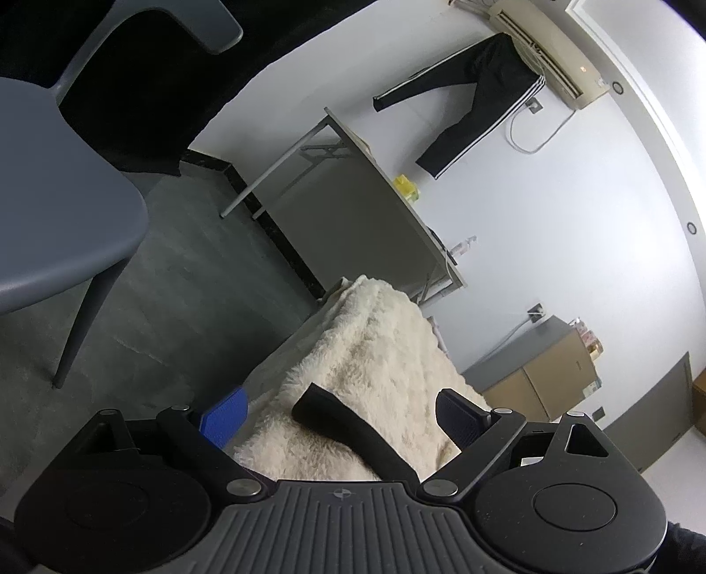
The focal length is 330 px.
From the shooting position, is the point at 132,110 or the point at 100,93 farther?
the point at 132,110

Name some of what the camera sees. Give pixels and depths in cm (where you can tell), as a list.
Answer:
- garment (349,433): 30.7 cm
- low cabinet (543,371): 135.2 cm
- blanket (375,353): 48.8 cm
- grey chair (58,208)
- folding table (380,208): 174.5 cm

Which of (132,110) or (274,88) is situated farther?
(274,88)

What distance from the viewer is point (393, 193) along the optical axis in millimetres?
1334

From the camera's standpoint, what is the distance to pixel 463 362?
1825mm

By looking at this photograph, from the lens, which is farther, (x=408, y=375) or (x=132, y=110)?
(x=132, y=110)

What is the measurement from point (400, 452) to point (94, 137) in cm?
135.4

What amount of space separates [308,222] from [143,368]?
134.6cm

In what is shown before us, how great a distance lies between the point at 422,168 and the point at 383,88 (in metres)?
0.54

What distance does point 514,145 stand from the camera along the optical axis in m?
1.50

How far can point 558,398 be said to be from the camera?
4.407 ft

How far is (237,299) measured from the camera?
4.217 feet

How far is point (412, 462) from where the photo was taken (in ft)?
1.32

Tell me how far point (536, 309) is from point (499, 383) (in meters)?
0.56

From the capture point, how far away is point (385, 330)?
0.60 metres

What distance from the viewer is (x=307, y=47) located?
1292mm

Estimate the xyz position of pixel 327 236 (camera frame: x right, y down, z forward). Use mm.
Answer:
(-78, -446, 1851)

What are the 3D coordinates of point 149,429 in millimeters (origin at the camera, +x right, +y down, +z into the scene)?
(-58, 35, 84)
